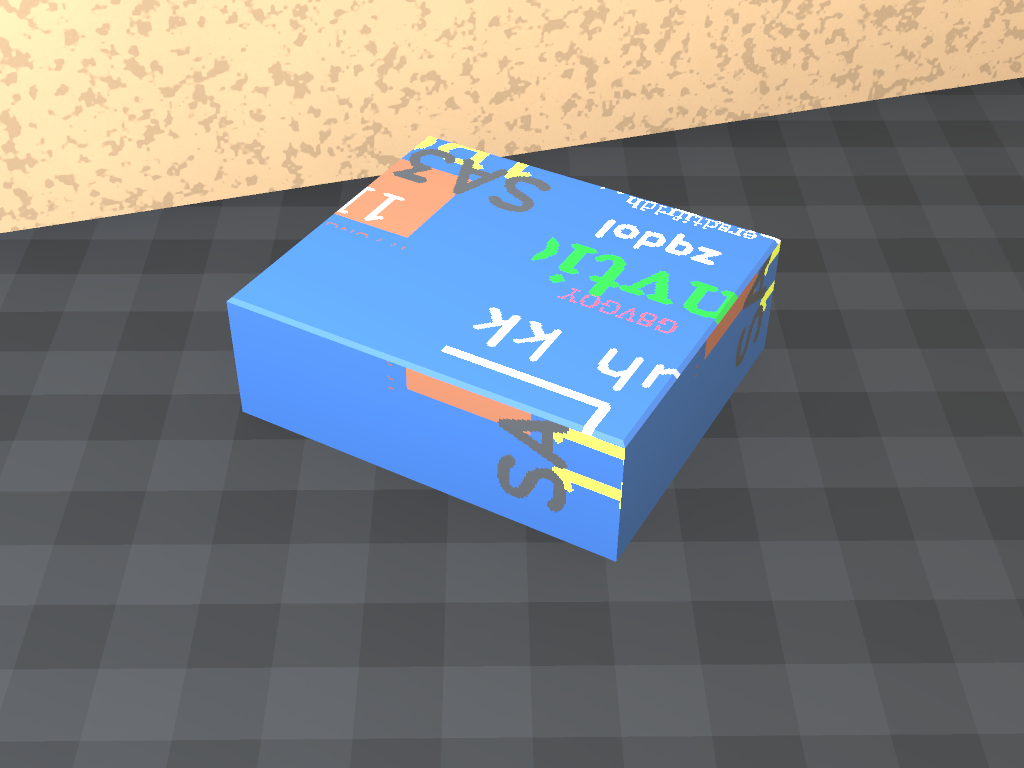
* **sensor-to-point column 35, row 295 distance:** 31.5 cm
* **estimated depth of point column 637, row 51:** 35.1 cm
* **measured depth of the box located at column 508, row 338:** 25.7 cm
